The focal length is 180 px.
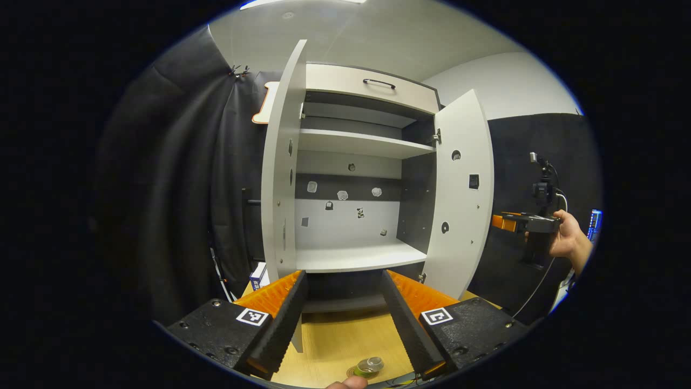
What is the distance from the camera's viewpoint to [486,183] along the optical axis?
319mm

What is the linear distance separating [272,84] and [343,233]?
0.931m

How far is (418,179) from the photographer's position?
642mm

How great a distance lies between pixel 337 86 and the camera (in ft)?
1.390

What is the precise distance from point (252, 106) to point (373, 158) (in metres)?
0.684

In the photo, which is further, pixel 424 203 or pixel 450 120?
pixel 424 203

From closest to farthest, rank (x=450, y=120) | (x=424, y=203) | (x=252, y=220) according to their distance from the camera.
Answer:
1. (x=450, y=120)
2. (x=424, y=203)
3. (x=252, y=220)

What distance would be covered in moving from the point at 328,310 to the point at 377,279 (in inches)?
11.66

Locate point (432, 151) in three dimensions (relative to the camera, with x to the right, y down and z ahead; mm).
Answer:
(310, -186, 535)

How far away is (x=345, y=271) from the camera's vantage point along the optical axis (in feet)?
1.588

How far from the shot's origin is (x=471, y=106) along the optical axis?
327 mm

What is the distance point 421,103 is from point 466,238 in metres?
0.517

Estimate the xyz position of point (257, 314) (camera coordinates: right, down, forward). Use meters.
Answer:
(-0.046, 0.070, 0.062)

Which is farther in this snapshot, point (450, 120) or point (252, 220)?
point (252, 220)

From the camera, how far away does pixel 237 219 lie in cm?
70.4

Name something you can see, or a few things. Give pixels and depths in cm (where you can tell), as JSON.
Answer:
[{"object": "grey cabinet", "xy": [351, 216], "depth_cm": 74.0}, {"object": "bottle", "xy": [369, 366]}]

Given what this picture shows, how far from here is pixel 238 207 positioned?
2.301 feet

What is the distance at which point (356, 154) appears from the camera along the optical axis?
73.4 centimetres
